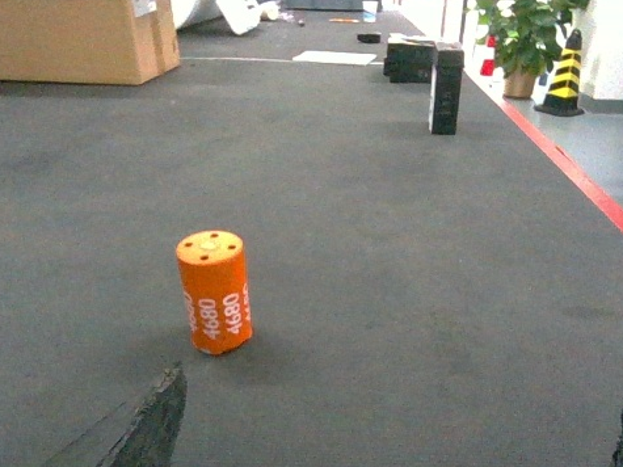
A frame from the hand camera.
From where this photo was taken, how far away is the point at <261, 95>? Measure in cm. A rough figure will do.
Close to 114 centimetres.
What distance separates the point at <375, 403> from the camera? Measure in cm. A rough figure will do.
Roughly 34 centimetres.
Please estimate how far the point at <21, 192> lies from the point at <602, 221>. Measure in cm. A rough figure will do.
Roughly 70 centimetres in a straight line.
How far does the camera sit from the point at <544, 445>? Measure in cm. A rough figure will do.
I'd estimate 31 centimetres.
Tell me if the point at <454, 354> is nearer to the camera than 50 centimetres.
Yes.
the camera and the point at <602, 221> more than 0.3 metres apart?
Yes.
